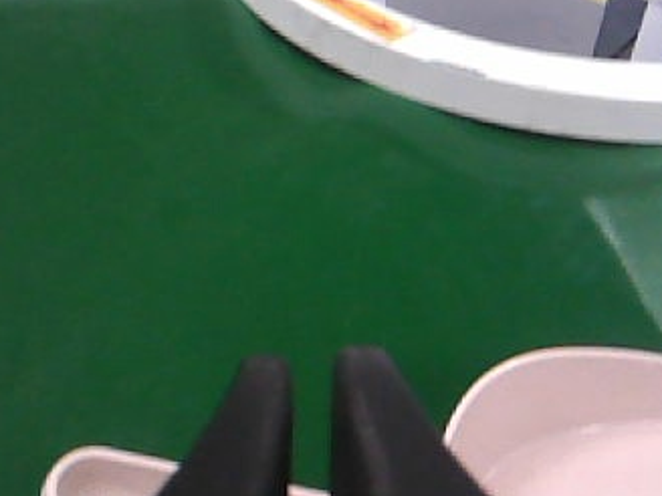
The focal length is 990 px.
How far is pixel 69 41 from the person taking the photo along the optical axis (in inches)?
25.46

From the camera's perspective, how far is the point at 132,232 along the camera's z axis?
521mm

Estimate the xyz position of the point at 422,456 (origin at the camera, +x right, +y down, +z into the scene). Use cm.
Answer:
(0.8, 1.9, 9.1)

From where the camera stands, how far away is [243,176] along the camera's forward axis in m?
0.560

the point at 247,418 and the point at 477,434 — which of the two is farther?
the point at 477,434

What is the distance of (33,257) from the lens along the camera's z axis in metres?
0.504

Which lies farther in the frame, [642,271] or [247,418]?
[642,271]

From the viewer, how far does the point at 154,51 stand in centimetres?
64.4

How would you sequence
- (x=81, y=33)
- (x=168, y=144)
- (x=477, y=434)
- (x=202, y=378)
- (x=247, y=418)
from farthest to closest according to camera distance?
(x=81, y=33), (x=168, y=144), (x=202, y=378), (x=477, y=434), (x=247, y=418)

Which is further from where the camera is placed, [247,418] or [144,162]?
[144,162]

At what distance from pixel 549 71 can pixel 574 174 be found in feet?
0.209

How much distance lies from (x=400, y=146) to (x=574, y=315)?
0.496ft

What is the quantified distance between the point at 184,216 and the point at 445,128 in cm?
17.3

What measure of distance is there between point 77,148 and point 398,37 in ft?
0.671

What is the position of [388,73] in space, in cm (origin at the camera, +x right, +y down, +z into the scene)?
(3.6, -10.9, 61.1)

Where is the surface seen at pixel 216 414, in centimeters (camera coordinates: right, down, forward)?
(-1.1, 1.6, 9.8)

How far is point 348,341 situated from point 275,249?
7.1 cm

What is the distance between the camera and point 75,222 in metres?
0.523

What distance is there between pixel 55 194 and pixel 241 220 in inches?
4.04

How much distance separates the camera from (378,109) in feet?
2.005

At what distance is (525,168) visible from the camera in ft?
1.897

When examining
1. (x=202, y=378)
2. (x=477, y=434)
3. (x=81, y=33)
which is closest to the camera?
(x=477, y=434)

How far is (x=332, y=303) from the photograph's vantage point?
495 millimetres
